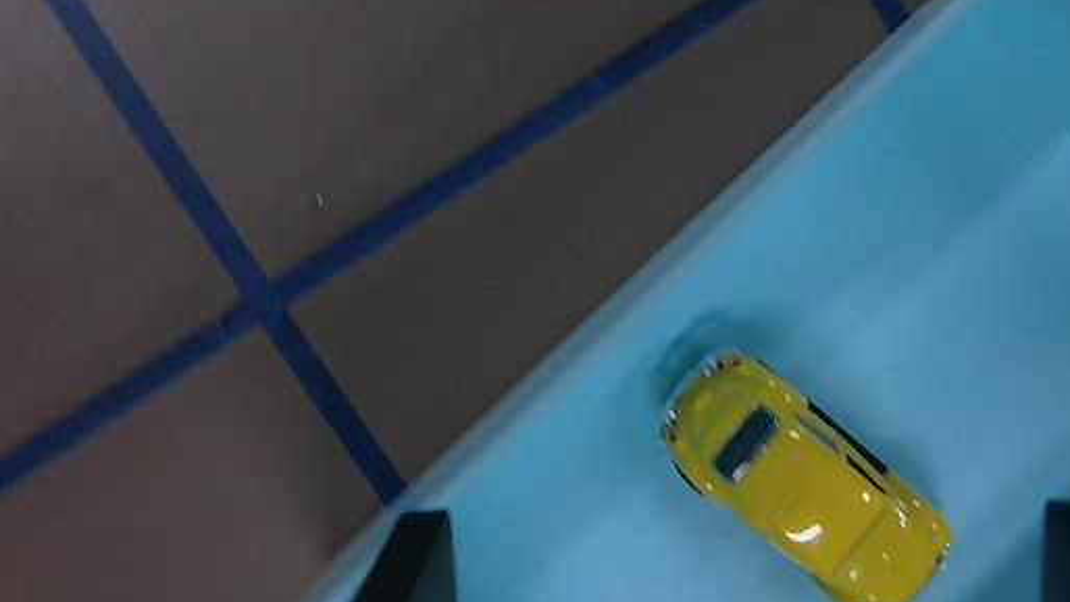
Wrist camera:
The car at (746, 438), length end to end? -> 104 mm.
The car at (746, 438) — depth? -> 315 mm.
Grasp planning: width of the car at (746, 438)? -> 43 mm.
